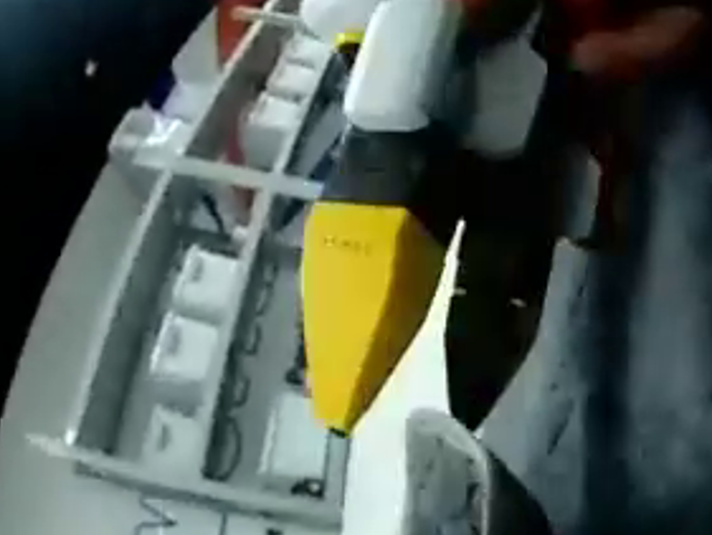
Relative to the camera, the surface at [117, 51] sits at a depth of 3244 millimeters.
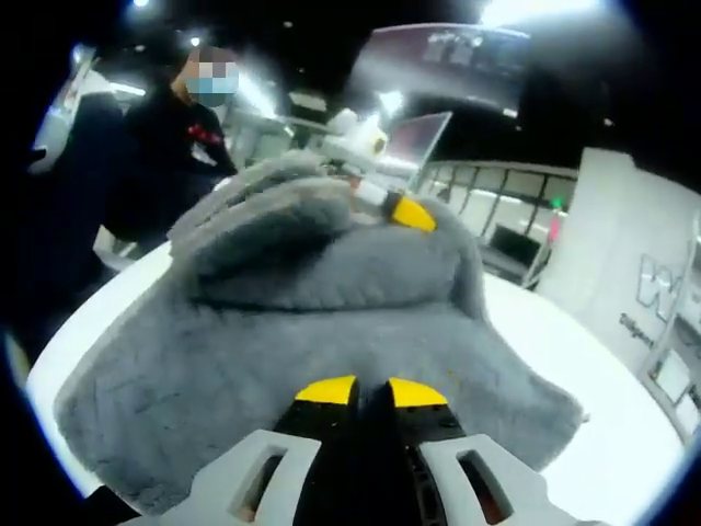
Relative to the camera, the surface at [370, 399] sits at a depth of 111 millimeters.
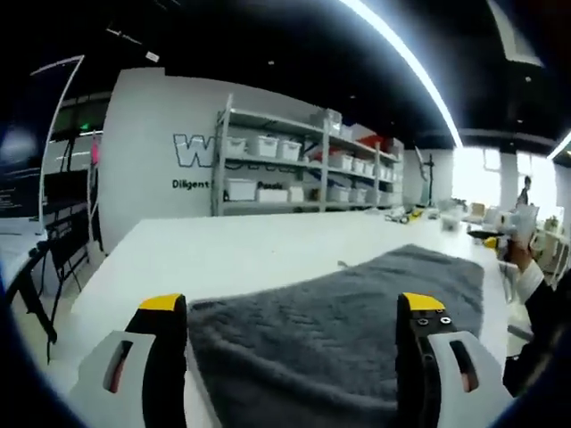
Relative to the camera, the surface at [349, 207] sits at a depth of 3492 millimeters.
